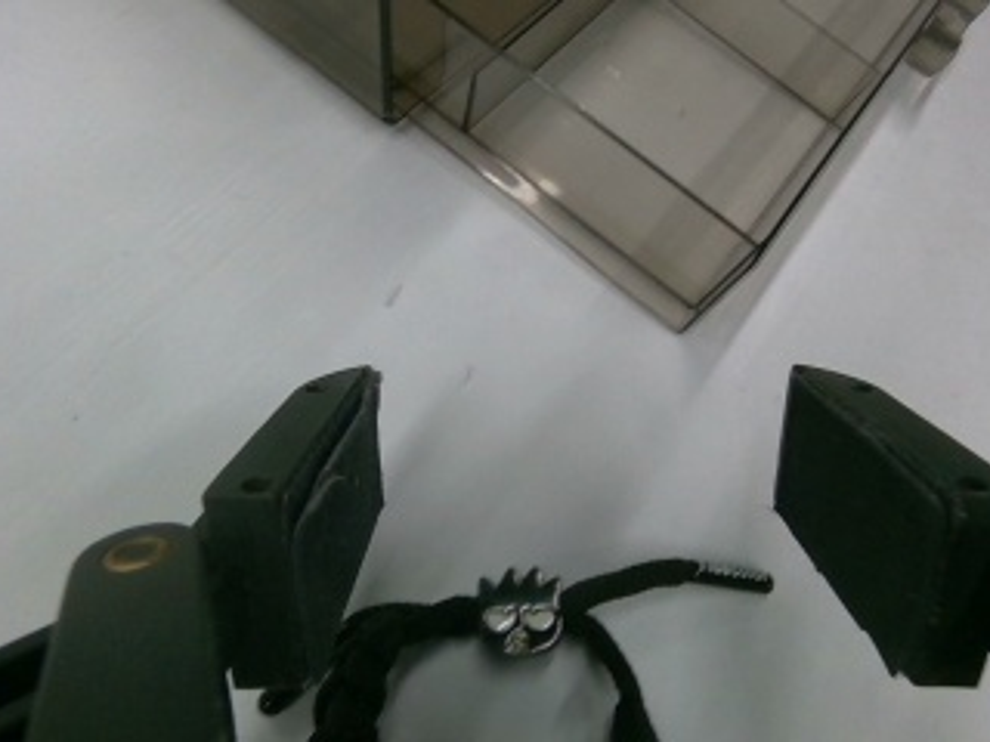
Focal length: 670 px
Question: In this picture, how far from the camera is the small silver spiky-skull charm seen at (518, 604)?
a. 17 centimeters
b. 7 centimeters
c. 11 centimeters
Answer: c

